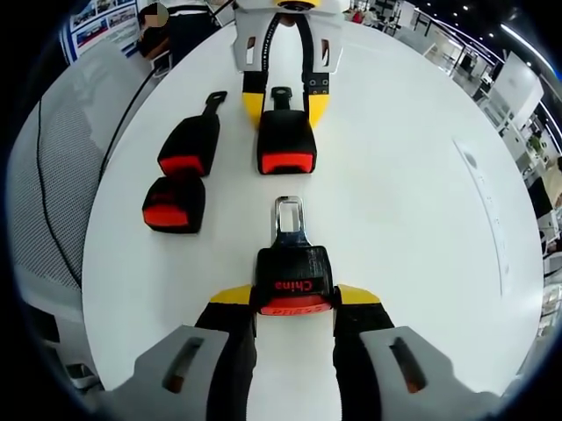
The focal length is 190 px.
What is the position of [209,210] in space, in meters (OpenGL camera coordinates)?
(-0.068, -0.001, -0.154)

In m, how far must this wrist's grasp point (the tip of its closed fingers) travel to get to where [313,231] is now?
0.054

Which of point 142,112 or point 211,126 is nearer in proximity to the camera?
point 211,126

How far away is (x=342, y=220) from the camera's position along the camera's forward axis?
0.157 m

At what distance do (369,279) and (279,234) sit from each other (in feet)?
0.272

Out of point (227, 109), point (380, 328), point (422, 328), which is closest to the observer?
point (380, 328)

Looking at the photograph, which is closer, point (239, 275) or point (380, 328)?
point (380, 328)

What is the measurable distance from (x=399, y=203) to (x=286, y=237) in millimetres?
124

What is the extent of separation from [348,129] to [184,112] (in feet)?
0.752

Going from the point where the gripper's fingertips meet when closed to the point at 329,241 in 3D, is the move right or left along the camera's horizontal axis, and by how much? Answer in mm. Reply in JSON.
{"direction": "right", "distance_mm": 31}

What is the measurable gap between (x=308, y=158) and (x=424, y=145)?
0.212m

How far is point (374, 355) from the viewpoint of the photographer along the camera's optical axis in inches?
1.73

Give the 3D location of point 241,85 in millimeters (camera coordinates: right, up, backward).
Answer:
(-73, 200, -245)

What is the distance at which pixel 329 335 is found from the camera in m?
0.116

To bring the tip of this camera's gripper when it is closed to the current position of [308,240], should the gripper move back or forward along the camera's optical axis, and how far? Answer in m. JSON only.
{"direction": "forward", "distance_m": 0.022}

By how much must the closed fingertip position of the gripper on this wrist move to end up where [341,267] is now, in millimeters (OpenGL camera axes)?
(39, 15, -14)

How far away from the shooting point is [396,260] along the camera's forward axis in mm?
143

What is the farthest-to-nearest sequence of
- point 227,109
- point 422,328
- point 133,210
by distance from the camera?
point 227,109 → point 133,210 → point 422,328

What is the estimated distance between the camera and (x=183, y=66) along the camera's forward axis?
313 millimetres

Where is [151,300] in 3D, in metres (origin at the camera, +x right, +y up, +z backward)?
(-0.117, -0.078, -0.115)

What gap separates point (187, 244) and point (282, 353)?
0.381 feet

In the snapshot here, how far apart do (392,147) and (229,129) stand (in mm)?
203

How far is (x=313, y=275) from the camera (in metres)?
0.115

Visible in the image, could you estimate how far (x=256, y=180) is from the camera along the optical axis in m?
0.169

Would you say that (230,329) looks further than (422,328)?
No

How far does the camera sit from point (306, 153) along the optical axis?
149mm

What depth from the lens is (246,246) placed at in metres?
0.143
